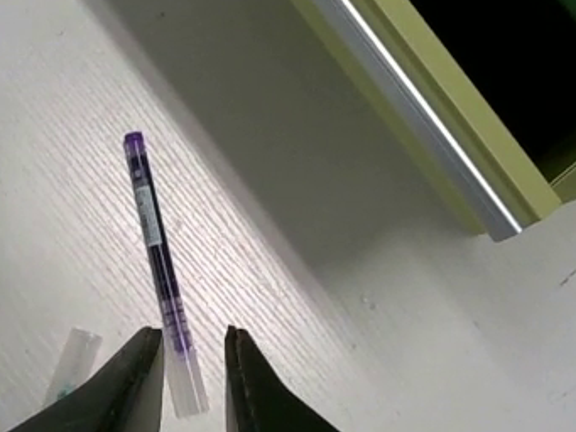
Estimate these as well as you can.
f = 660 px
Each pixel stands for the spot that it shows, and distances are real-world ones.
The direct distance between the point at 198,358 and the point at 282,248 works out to seventy-one millimetres.
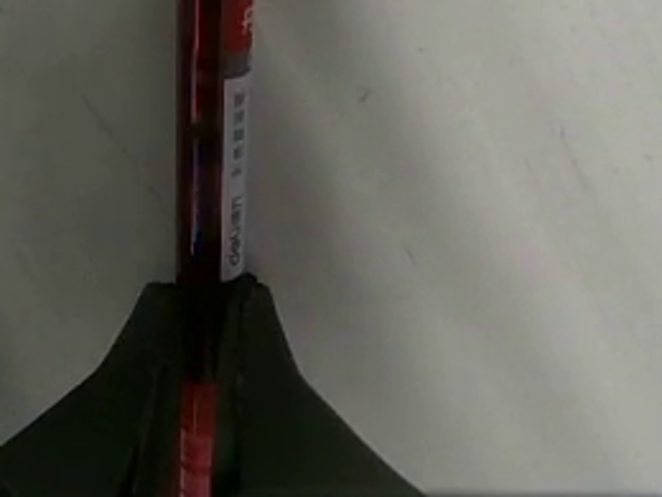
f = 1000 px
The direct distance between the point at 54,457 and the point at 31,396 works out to seventy-seven millimetres.
